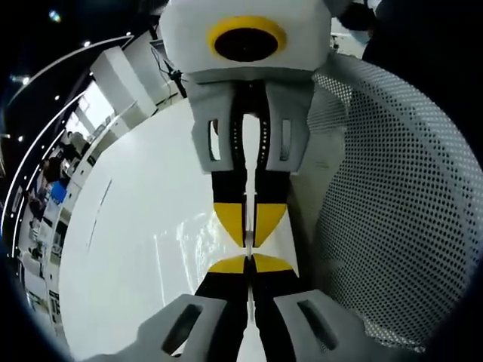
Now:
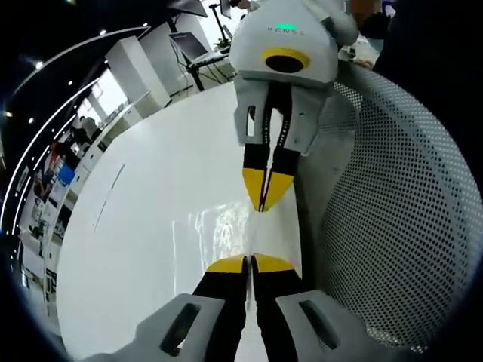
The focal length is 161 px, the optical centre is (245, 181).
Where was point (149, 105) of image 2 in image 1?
[136, 115]
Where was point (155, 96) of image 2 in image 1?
[141, 106]
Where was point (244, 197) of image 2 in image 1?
hidden
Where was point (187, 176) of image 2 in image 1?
[170, 186]
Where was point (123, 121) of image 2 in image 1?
[111, 133]
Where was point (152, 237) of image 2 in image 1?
[141, 251]
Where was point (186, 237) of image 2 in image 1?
[172, 250]
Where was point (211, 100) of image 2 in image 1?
hidden
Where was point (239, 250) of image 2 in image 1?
hidden
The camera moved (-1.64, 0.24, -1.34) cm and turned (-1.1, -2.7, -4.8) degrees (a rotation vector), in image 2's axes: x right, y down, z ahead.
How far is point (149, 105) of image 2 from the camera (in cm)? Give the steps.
Same point in image 1: (136, 115)
Lens distortion: too large to triangulate
Depth ≈ 340.0 cm
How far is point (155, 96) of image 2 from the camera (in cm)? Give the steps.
Same point in image 1: (141, 106)
Lens distortion: too large to triangulate
Depth ≈ 336.1 cm
